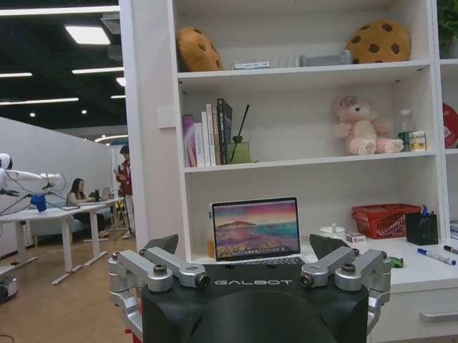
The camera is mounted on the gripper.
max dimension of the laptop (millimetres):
297
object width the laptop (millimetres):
200
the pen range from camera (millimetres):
868
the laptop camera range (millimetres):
975
